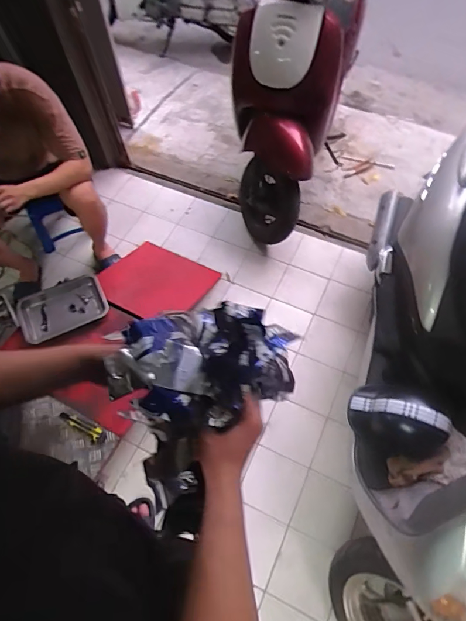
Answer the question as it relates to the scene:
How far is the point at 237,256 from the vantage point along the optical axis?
6.521 ft

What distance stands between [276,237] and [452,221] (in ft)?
2.84

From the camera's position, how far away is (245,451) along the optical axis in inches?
19.13

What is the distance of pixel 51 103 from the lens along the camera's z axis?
1.37 m

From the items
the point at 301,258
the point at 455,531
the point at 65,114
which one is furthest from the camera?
the point at 301,258

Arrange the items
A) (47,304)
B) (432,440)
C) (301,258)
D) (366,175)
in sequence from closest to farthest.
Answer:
(432,440), (47,304), (301,258), (366,175)

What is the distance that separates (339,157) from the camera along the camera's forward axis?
242.3cm

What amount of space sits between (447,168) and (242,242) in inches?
39.50

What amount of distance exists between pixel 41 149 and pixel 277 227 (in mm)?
1055

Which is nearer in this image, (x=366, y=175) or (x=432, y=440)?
(x=432, y=440)

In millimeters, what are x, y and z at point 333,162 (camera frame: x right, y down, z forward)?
(606, -896, 2375)

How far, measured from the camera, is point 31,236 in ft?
6.57

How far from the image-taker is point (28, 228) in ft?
6.61

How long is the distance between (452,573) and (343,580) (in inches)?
22.57

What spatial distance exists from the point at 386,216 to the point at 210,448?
1.37 metres

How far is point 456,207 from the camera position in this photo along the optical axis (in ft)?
3.93

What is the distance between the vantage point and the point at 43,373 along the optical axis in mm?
544

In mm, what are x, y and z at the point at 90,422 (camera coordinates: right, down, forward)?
(-494, 388, 1363)

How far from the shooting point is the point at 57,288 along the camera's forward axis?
5.422 ft

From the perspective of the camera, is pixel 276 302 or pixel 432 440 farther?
pixel 276 302

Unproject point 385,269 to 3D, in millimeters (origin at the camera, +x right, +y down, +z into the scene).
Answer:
(513, -137, 1324)

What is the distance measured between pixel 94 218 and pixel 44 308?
1.385 ft

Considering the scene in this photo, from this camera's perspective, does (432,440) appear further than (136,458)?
No
